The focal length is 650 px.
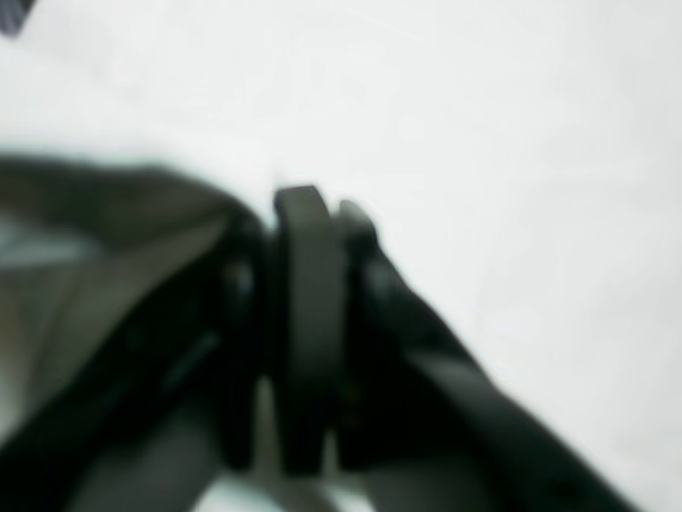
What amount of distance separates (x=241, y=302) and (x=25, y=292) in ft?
0.27

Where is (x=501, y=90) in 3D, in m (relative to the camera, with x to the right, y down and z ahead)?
(0.055, -0.058, 0.235)

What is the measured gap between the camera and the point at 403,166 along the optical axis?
0.697 ft

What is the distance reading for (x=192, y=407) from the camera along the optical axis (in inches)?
3.25

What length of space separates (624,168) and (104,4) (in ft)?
0.64

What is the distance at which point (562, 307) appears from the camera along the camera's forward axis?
0.771 feet

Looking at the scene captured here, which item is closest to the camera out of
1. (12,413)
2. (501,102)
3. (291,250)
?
(291,250)

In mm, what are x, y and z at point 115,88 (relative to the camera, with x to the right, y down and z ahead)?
(-62, -45, 174)

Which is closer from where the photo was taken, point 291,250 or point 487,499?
point 487,499

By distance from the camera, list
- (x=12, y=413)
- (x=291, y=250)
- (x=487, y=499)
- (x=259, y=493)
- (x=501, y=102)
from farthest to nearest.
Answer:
(x=501, y=102) → (x=259, y=493) → (x=12, y=413) → (x=291, y=250) → (x=487, y=499)

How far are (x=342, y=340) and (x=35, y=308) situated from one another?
0.293 ft

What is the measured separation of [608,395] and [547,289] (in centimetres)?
4.6

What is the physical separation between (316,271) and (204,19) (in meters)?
0.12

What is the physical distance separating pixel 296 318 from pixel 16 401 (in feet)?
0.29

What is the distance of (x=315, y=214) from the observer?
102 millimetres

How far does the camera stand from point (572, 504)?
0.06 meters

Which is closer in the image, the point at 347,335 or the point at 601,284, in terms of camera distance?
the point at 347,335

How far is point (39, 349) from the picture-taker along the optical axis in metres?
0.15

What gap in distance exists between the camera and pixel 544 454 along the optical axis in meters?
0.07

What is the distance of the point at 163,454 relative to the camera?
77 millimetres

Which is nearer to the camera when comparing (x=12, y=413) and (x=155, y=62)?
(x=12, y=413)

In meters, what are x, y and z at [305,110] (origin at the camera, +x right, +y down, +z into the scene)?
(-0.011, -0.044, 0.200)

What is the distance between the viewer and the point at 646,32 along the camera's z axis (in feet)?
0.90
